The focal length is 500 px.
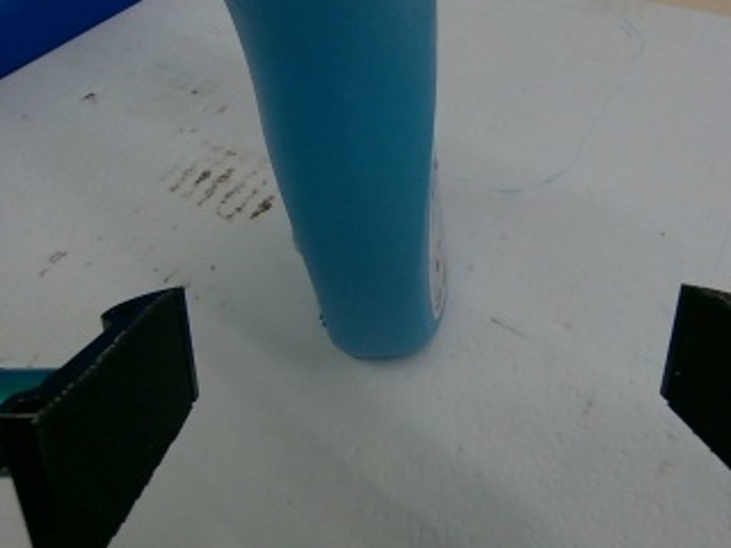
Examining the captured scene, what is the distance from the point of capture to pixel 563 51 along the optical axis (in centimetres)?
29.8

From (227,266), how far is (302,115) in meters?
0.132

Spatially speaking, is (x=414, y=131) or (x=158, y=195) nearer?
(x=414, y=131)

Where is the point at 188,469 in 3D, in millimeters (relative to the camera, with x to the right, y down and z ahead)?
(-63, 69, 176)

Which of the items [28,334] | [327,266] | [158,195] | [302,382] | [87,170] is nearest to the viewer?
[327,266]

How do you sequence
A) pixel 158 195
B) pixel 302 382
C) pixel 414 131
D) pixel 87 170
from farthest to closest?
pixel 87 170 > pixel 158 195 > pixel 302 382 > pixel 414 131

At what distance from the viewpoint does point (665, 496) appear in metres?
0.152

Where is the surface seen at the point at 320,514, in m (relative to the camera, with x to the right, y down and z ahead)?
(-0.014, 0.079, 0.162)

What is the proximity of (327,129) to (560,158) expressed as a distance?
17.0 centimetres

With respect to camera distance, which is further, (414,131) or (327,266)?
(327,266)

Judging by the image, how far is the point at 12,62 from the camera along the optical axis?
0.365 m

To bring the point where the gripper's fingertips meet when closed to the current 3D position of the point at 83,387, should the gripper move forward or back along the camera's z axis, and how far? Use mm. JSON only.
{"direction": "back", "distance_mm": 47}

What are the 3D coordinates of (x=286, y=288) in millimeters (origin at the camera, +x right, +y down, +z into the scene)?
(-34, 6, 218)

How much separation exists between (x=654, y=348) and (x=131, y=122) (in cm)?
30.9

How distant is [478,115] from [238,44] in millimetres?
188

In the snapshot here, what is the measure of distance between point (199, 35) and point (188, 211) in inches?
7.32

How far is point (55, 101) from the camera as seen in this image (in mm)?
336

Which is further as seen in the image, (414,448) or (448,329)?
(448,329)

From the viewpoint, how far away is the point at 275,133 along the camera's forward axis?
0.121 meters

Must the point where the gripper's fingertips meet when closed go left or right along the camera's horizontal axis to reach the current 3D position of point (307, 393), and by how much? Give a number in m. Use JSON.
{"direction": "left", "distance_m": 0.033}

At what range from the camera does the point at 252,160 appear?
0.272 metres

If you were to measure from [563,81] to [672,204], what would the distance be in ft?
0.342

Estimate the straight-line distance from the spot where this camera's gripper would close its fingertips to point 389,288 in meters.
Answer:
0.041

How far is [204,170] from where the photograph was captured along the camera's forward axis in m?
0.273

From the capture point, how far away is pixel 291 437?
17.8cm

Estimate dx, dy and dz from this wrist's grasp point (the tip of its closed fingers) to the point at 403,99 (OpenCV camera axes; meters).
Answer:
(-0.002, -0.046, 0.000)

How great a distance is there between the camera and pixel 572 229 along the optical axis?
21.7 cm
